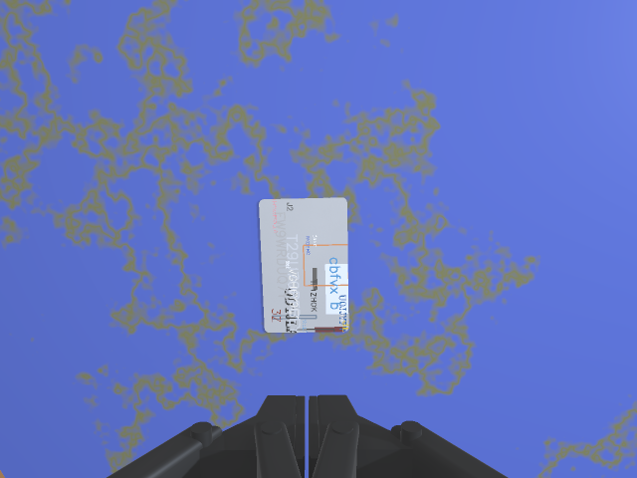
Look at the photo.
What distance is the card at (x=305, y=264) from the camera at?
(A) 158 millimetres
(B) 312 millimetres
(B)
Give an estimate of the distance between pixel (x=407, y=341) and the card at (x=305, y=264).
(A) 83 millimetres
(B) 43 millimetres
(A)
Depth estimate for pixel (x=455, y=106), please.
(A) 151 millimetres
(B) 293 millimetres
(B)
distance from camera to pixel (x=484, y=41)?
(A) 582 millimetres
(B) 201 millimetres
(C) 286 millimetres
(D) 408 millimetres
(C)
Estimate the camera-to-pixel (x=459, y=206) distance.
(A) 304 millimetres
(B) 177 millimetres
(A)
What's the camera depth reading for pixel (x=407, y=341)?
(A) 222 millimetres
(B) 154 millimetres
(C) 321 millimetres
(C)
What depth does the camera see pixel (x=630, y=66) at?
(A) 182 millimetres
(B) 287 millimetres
(B)
